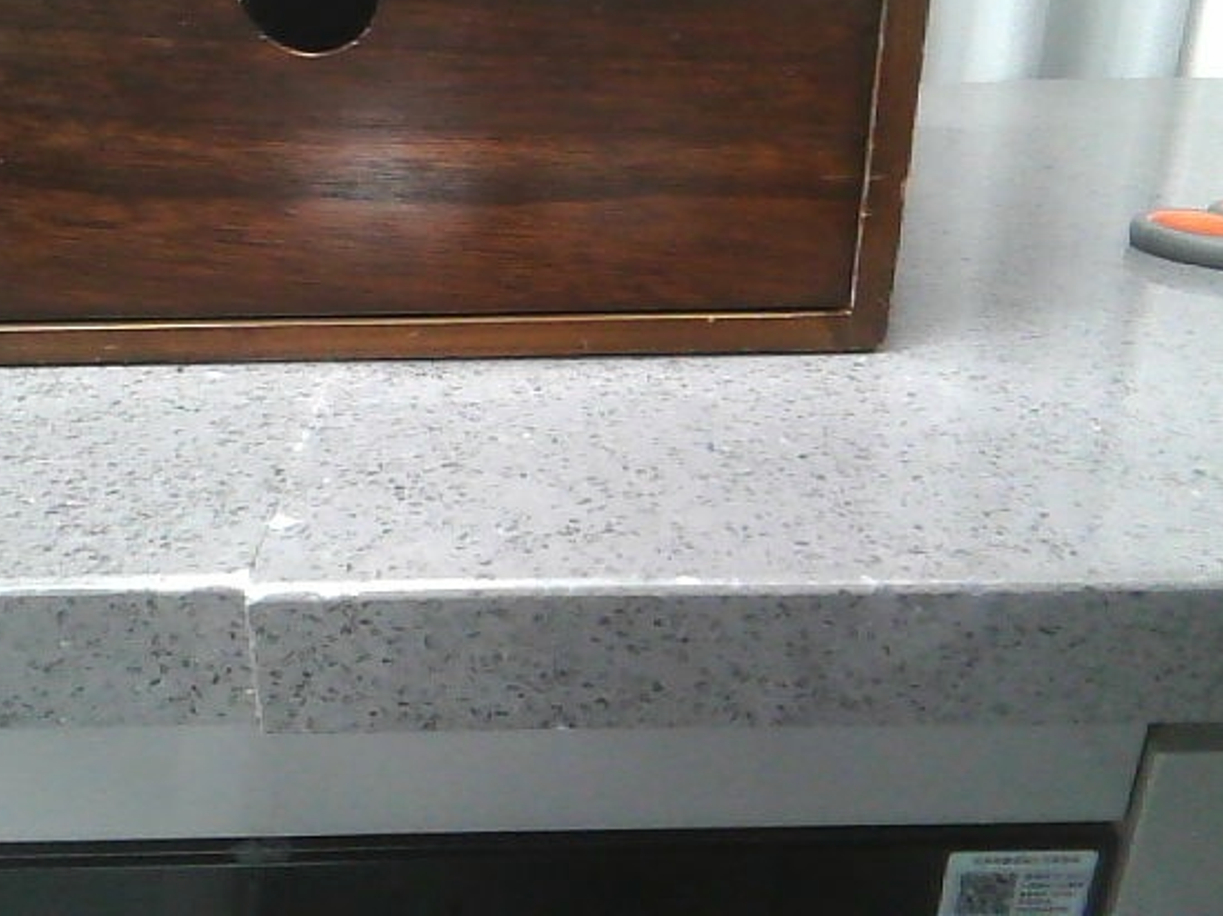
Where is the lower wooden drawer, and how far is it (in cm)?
(141, 152), 32.2 cm
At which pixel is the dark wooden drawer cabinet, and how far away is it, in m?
(679, 103), 0.319 m
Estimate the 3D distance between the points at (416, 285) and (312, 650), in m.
0.133
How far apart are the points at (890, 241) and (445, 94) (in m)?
0.141
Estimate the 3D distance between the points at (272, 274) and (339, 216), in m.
0.028
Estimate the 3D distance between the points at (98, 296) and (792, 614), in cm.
22.8
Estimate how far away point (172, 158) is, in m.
0.323
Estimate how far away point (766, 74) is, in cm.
31.6
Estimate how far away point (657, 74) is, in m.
0.316
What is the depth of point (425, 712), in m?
0.249
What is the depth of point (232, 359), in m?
0.345
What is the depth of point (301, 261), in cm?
33.4
